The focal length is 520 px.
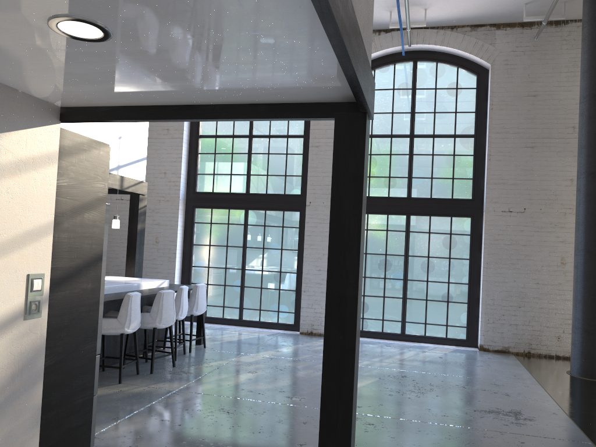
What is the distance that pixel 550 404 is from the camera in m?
5.47

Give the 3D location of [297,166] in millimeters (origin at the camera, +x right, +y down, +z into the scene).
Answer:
(-16, -1219, 9634)

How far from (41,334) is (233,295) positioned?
22.5ft

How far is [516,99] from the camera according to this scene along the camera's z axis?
8.46 meters

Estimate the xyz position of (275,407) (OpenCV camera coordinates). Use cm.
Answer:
(-21, 167, 490)

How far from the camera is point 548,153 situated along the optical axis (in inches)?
327

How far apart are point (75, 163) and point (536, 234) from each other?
7251 mm

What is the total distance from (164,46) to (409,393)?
4695mm

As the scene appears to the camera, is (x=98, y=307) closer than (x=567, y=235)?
Yes

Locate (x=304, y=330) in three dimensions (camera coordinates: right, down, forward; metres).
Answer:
(0.11, 1.76, 9.14)

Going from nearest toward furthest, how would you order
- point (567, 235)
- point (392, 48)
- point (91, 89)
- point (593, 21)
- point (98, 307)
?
point (91, 89) → point (98, 307) → point (593, 21) → point (567, 235) → point (392, 48)

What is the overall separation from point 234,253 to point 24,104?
7133mm

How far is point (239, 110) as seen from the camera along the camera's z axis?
281cm

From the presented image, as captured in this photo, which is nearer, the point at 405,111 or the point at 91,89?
the point at 91,89

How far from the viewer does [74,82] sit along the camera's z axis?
258cm

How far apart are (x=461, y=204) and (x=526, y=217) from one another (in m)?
1.05

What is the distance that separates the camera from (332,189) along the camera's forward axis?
8.32ft

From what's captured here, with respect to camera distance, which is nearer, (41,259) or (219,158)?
(41,259)

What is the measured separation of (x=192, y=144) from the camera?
10.1 meters

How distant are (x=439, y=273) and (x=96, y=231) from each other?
6627 millimetres

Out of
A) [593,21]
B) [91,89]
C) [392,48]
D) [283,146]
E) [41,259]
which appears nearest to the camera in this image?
[91,89]

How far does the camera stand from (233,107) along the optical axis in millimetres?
2818

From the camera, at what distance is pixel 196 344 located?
7.71m
